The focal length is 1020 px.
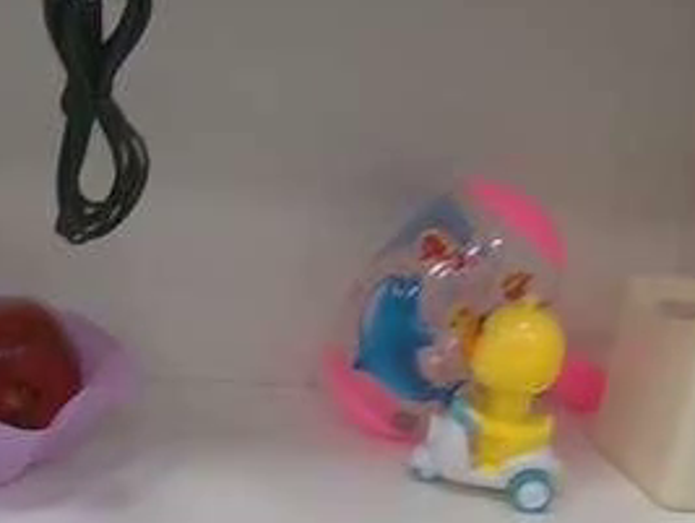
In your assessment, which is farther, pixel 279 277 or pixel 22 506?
pixel 279 277

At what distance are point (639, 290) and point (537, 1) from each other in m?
0.198

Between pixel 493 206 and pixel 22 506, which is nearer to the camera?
pixel 22 506

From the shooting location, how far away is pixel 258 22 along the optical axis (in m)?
0.639

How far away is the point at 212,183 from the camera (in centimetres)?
65.8

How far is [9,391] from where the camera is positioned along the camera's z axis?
0.542m

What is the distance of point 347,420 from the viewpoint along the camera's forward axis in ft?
2.216

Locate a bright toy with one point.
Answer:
(482, 362)

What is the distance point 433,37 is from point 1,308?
319 millimetres

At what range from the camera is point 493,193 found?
2.093 feet

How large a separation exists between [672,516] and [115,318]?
37.3cm

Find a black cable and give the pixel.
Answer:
(95, 76)

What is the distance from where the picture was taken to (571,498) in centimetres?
61.2

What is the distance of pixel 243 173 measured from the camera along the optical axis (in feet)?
2.170

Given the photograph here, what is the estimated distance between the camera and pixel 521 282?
603mm

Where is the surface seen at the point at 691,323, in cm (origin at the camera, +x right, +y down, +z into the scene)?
(19.9, 3.7, 59.5)

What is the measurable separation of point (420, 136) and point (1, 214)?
274mm

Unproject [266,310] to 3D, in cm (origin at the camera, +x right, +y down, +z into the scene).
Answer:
(-5.4, 3.5, 68.9)
